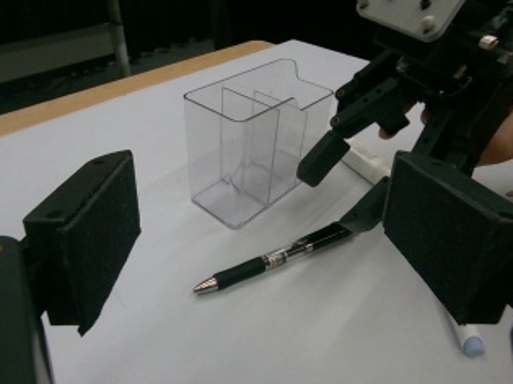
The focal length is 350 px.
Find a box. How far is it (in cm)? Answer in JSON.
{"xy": [246, 155], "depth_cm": 25.5}
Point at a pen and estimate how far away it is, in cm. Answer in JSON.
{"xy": [323, 236], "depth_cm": 28.1}
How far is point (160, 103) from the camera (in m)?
0.480
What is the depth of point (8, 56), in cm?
149.8
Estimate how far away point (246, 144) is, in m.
0.248
